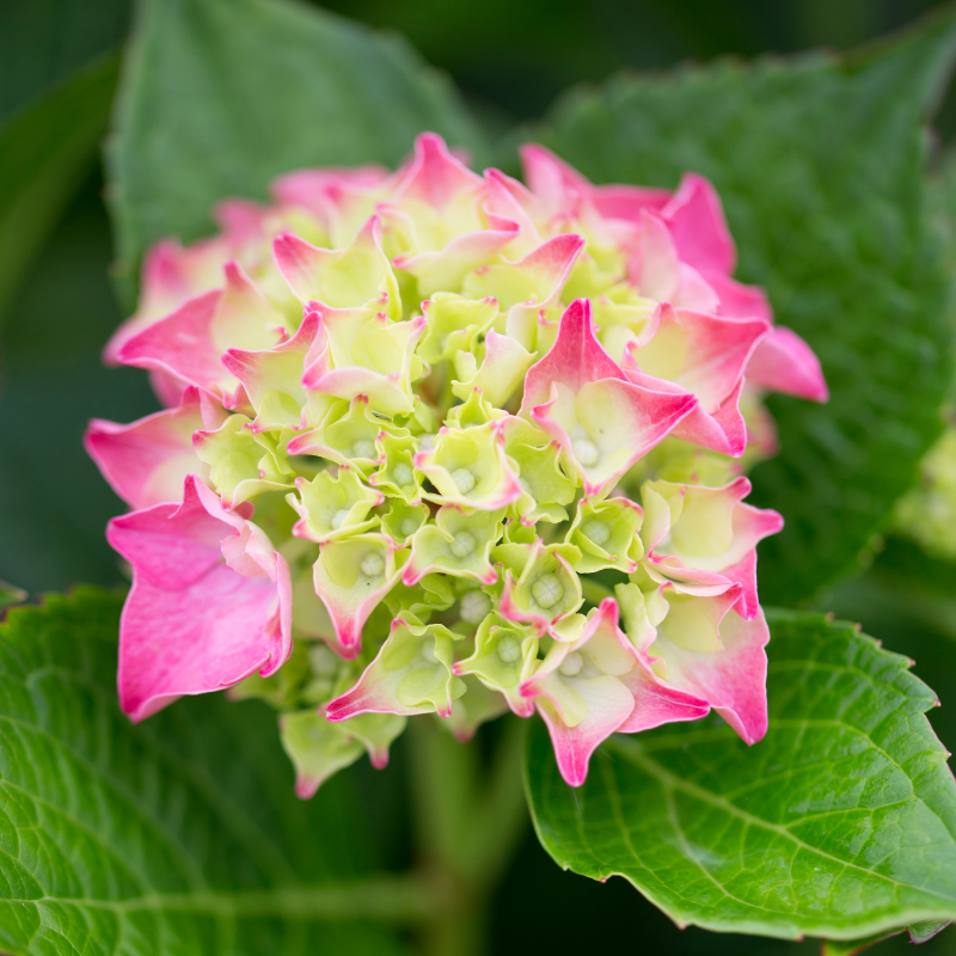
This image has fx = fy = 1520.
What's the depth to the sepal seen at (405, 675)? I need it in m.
0.176 m
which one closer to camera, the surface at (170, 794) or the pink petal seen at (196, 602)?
The pink petal seen at (196, 602)
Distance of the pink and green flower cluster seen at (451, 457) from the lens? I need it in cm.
17.3 cm
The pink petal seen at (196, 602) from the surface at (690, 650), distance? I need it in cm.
5.9 cm
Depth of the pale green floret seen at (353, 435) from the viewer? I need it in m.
0.177 m
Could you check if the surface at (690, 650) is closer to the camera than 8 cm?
Nope
